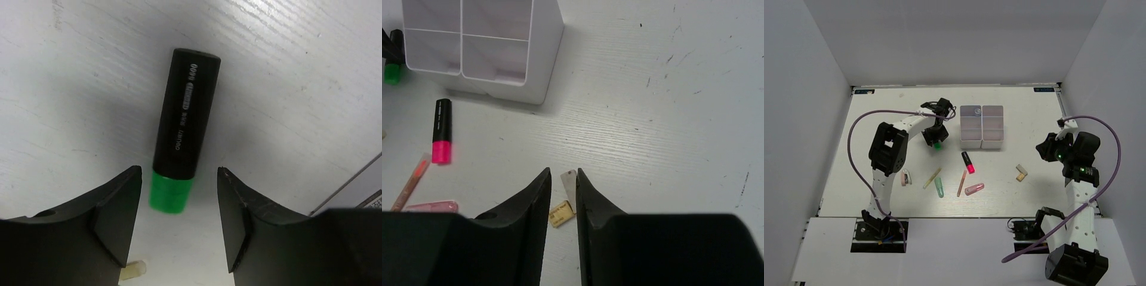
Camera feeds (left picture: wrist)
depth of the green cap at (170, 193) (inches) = 5.9
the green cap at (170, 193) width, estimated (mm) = 24
